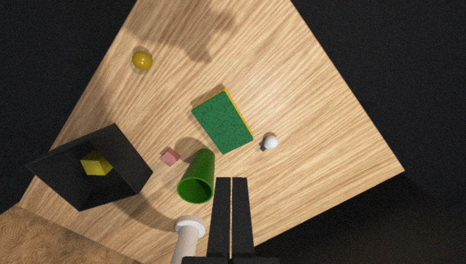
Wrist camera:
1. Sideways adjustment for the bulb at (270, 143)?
Close to 0.077 metres to the right.
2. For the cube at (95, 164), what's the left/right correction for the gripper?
My estimate is 0.291 metres to the left.
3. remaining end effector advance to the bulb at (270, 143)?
About 0.189 metres along the axis.
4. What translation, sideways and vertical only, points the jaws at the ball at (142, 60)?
Approximately 0.147 metres to the left and 0.074 metres up.
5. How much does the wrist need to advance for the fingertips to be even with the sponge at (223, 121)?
0.189 metres from the fingertips.
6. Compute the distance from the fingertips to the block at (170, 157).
About 0.277 metres straight-line.
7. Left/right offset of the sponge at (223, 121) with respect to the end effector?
0.017 metres to the left, more or less.
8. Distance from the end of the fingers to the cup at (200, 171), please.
The gap is 0.177 metres.
